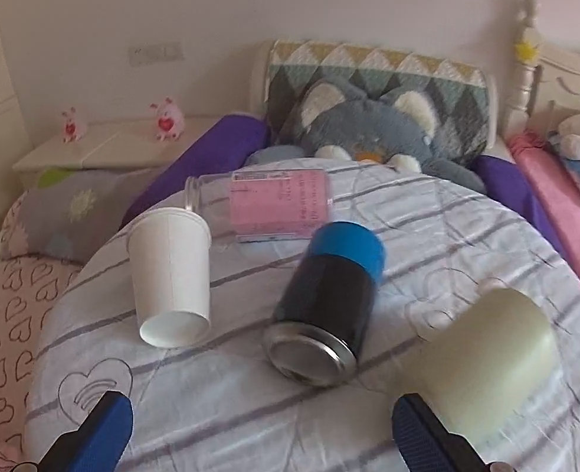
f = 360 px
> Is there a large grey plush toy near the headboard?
Yes, there is.
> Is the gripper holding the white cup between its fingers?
No, the white cup is lying on the bed beyond the gripper's fingers.
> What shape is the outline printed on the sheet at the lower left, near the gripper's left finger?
A heart.
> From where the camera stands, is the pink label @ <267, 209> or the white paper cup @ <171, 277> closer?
the white paper cup
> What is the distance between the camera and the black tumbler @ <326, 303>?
21.8cm
